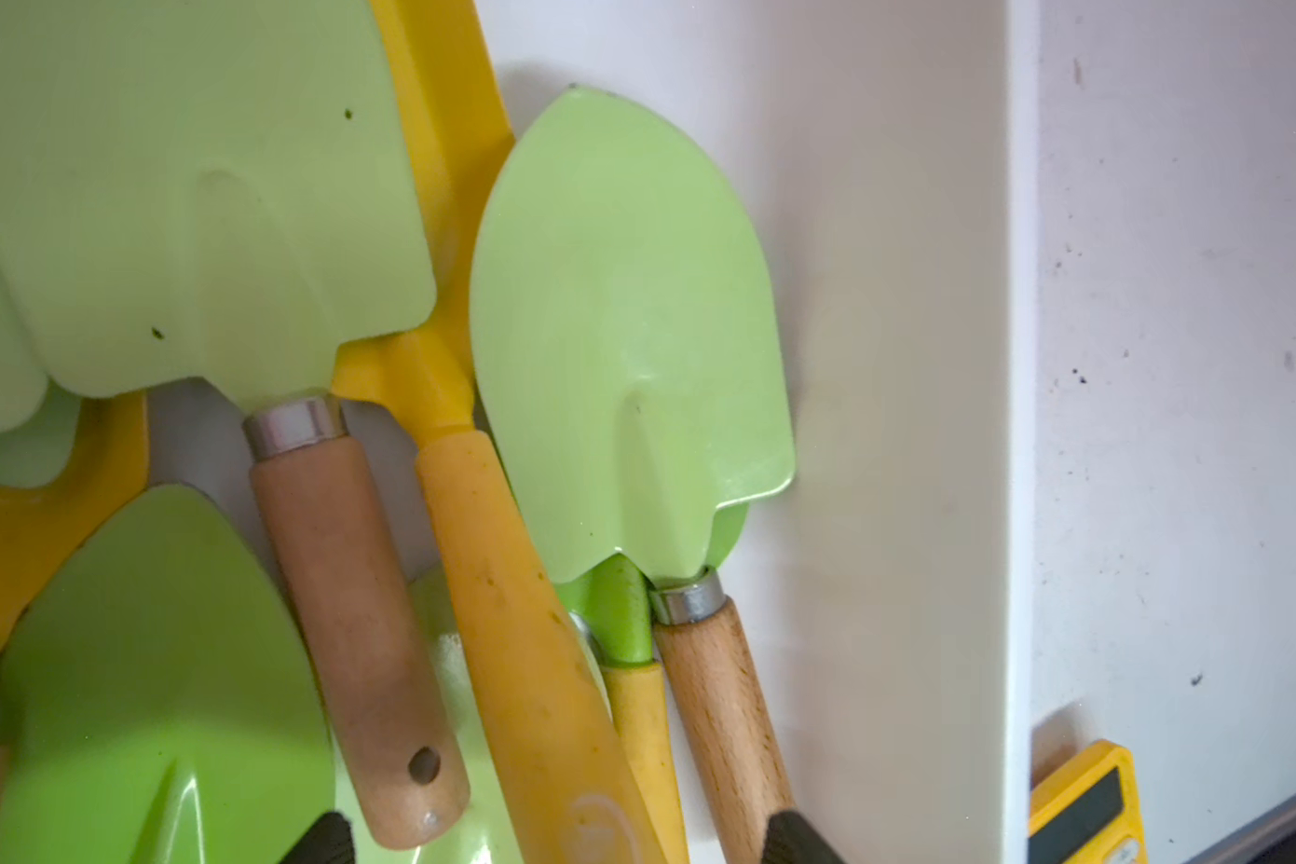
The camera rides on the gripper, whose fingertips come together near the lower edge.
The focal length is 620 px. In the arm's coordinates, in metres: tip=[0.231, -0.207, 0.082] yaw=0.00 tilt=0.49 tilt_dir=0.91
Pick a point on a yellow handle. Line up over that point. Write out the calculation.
Yellow handle: at (531, 674)
Spot straight below the gripper: (537, 813)
Error right in the image ≈ 0.001 m
Error up in the image ≈ 0.020 m
Image right, in the arm's axes = (cos(yaw), sin(yaw)) = (cos(0.00), sin(0.00)) = (1.000, 0.000)
Image up, in the arm's axes = (-sin(yaw), cos(yaw)) = (0.000, 1.000)
Move = error right * image right + error up * image up = 0.001 * (1.000, 0.000) + 0.020 * (0.000, 1.000) = (0.001, 0.020) m
Target = tip + move = (0.231, -0.207) + (0.001, 0.020) = (0.232, -0.187) m
Distance to move = sqrt(0.001^2 + 0.020^2) = 0.02002 m
Lined up before moving (within 0.02 m)? 0.02002 >= 0.02, so no
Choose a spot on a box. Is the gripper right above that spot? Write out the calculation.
Box: at (908, 384)
Spot straight below the gripper: (537, 813)
Error right in the image ≈ 0.080 m
Error up in the image ≈ 0.069 m
Image right, in the arm's axes = (cos(yaw), sin(yaw)) = (cos(0.00), sin(0.00)) = (1.000, 0.000)
Image up, in the arm's axes = (-sin(yaw), cos(yaw)) = (0.000, 1.000)
Move = error right * image right + error up * image up = 0.080 * (1.000, 0.000) + 0.069 * (0.000, 1.000) = (0.080, 0.069) m
Target = tip + move = (0.231, -0.207) + (0.080, 0.069) = (0.311, -0.138) m
Distance to move = sqrt(0.080^2 + 0.069^2) = 0.106 m
Lined up (within 0.02 m)? 0.106 >= 0.02, so no
